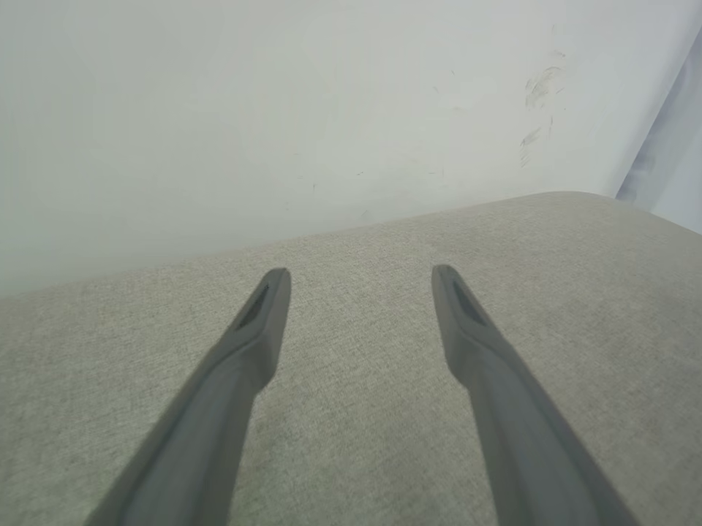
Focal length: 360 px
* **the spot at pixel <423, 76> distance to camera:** 47.9 cm
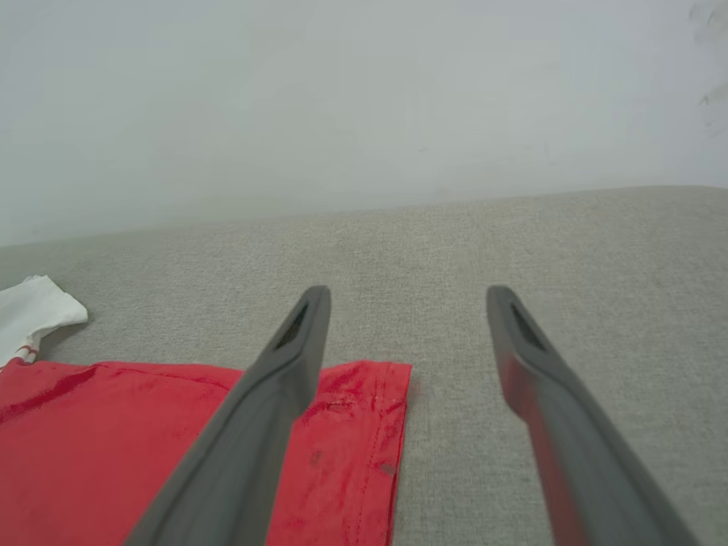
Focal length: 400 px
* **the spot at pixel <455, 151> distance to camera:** 53.4 cm
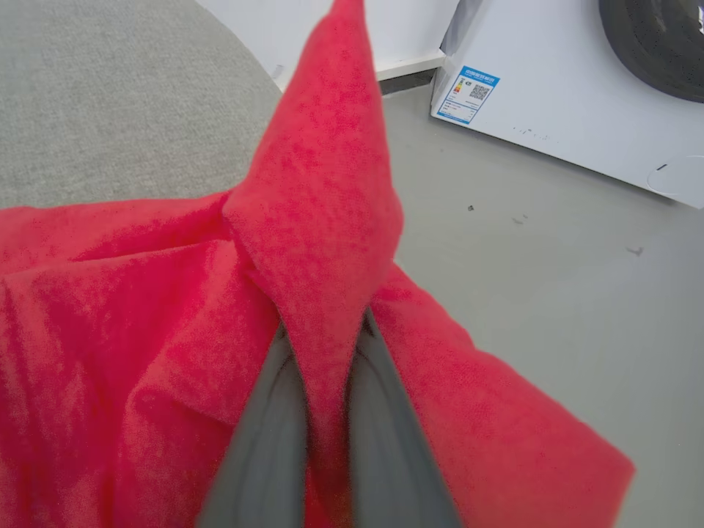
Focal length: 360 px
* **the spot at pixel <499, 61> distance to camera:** 64.9 cm
